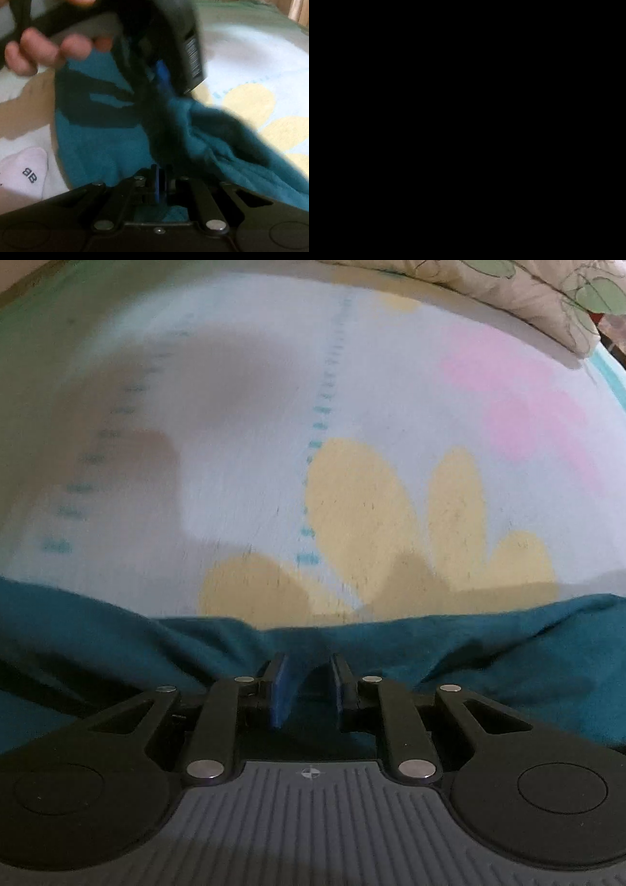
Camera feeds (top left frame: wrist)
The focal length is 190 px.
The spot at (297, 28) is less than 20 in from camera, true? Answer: No
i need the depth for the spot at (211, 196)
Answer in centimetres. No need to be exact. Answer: 8
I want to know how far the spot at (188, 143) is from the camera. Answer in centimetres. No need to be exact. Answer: 18
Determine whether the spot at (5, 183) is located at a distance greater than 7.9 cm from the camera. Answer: Yes
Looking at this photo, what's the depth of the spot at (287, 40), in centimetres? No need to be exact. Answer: 47
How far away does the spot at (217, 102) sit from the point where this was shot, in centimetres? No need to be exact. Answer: 24
